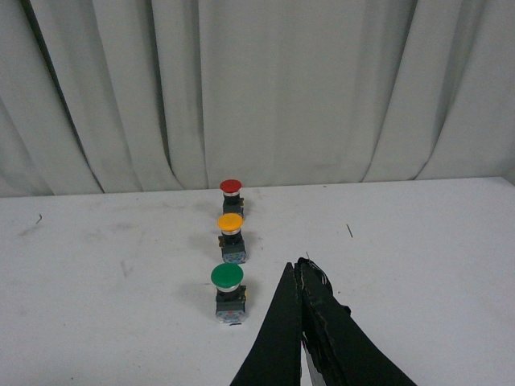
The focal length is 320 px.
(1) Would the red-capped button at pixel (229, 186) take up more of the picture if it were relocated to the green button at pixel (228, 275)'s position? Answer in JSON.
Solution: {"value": "yes"}
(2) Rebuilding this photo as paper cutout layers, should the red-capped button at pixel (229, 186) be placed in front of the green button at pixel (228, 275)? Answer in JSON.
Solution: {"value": "no"}
